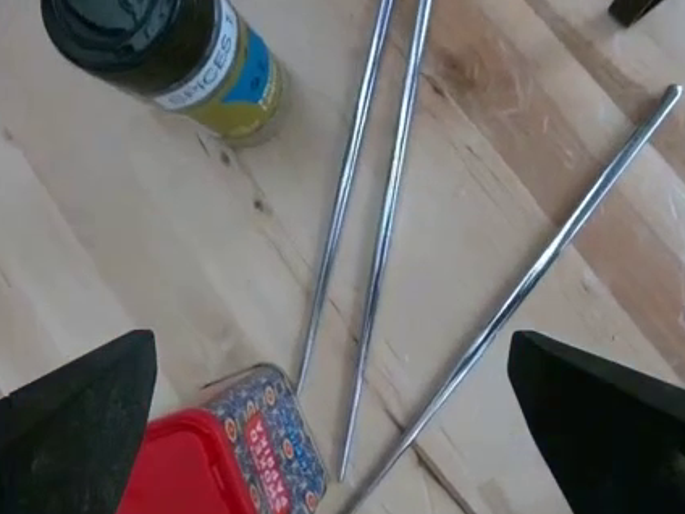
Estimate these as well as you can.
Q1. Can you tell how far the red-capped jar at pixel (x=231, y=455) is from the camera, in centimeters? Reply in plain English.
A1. The range from the camera to the red-capped jar at pixel (x=231, y=455) is 15.7 centimeters.

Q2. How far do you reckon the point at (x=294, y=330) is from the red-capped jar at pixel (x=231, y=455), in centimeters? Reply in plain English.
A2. The 3D distance between the point at (x=294, y=330) and the red-capped jar at pixel (x=231, y=455) comes to 8.2 centimeters.

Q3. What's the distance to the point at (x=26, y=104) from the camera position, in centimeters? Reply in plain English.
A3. From the viewpoint of this photo, the point at (x=26, y=104) is 25.6 centimeters away.

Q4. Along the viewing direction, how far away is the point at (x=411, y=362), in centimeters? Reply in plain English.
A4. The camera sees the point at (x=411, y=362) at a depth of 22.5 centimeters.

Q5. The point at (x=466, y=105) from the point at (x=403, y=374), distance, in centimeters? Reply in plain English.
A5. As the crow flies, the point at (x=466, y=105) to the point at (x=403, y=374) is 11.4 centimeters.

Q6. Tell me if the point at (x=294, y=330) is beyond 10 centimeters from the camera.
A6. Yes.

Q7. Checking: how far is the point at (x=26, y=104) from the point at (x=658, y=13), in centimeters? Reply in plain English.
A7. In the real scene, the point at (x=26, y=104) and the point at (x=658, y=13) are separated by 28.6 centimeters, point to point.

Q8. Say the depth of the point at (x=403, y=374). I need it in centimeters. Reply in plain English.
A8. Measured from the camera, the point at (x=403, y=374) is 22.6 centimeters away.

